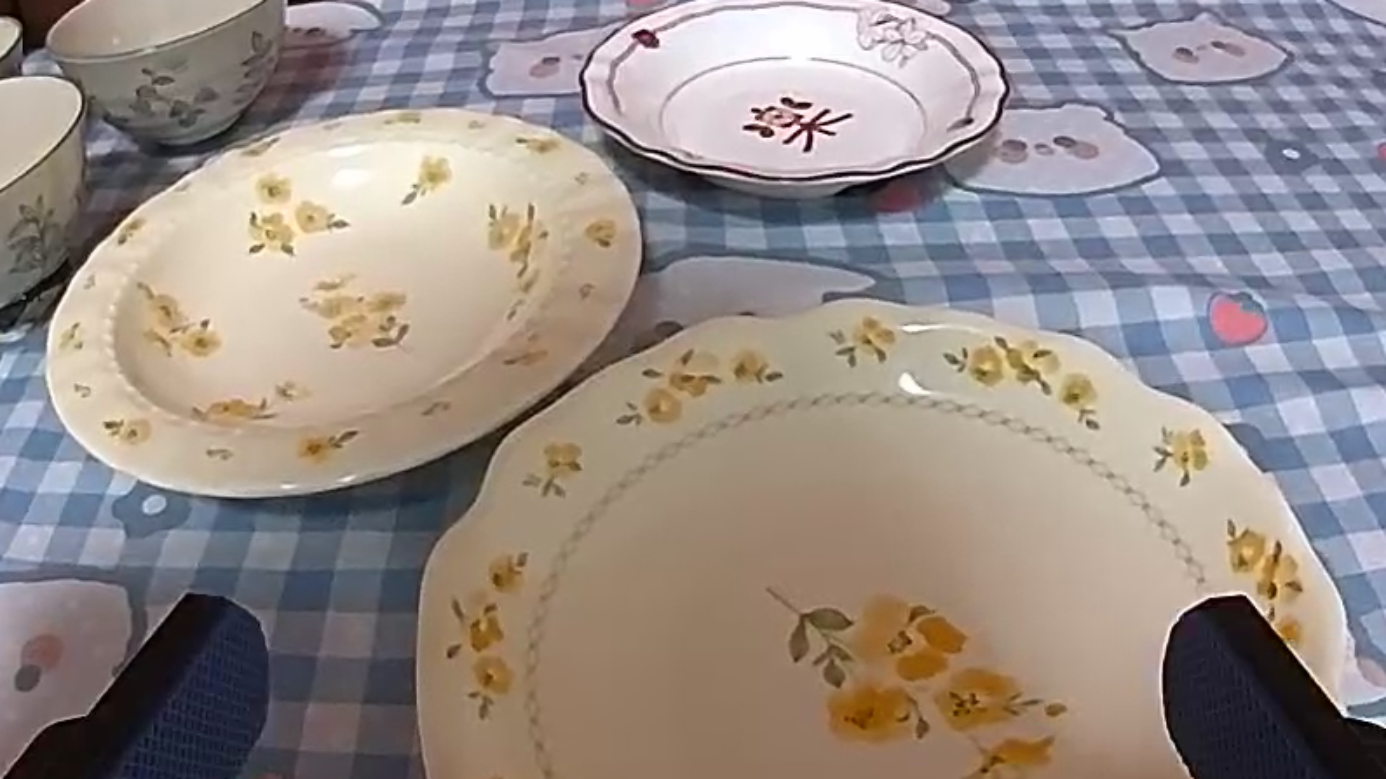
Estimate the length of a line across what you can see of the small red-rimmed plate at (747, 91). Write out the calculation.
Actual span ~ 17.2 cm
Opposite edges: (583, 93), (1005, 93)
Span in the image = 1005 - 583 = 422 px
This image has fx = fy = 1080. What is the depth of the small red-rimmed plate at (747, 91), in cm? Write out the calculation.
Distance = focal length * actual span / span in the image = 1080 * 17.2 / 422 = 44.0 cm
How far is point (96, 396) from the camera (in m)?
0.288
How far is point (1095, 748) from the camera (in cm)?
22.3
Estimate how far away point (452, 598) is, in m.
0.233
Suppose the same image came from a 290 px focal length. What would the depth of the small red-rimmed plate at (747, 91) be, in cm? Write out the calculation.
Distance = focal length * actual span / span in the image = 290 * 17.2 / 422 = 11.8 cm
